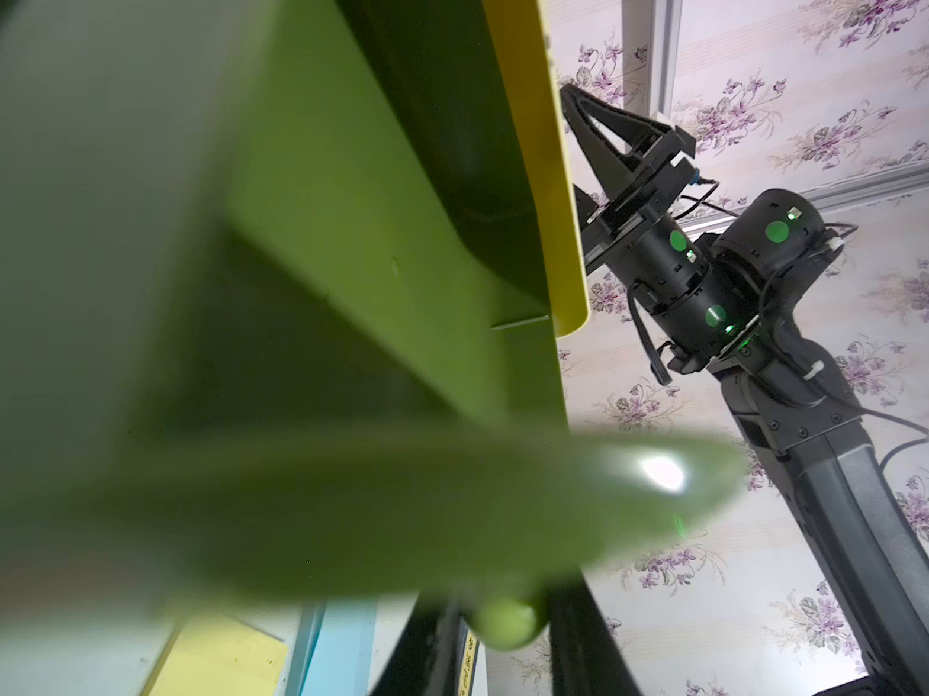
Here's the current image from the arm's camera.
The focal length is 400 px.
- How much distance separates the camera from the light blue sticky note at pixel <336, 679>? Tell me briefly.
- 0.293 meters or so.
- How far does the light blue sticky note at pixel <336, 679> sit to either side of the jaws? Tell me briefly.
- 0.133 meters left.
- Should the gripper go up or down in the onboard camera view so it's aimed squarely at the light blue sticky note at pixel <336, 679>? Tell me briefly.
- Camera frame says down.
